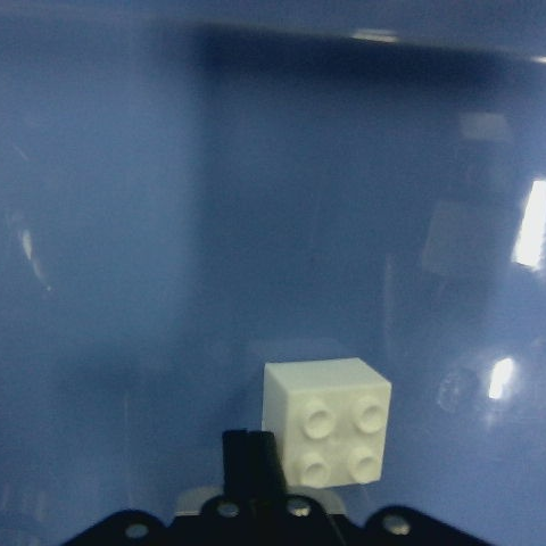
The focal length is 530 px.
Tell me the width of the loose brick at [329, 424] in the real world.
3.7 cm
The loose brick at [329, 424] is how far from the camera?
14.6 cm
